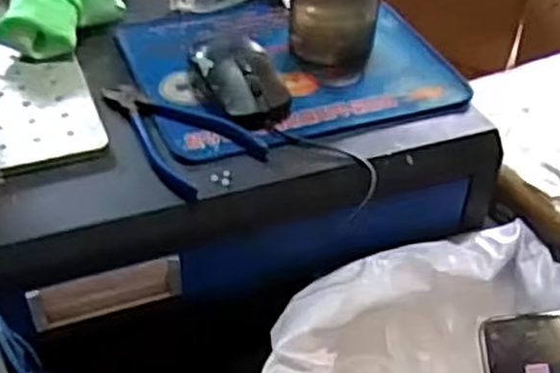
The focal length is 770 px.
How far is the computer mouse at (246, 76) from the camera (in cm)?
62.8
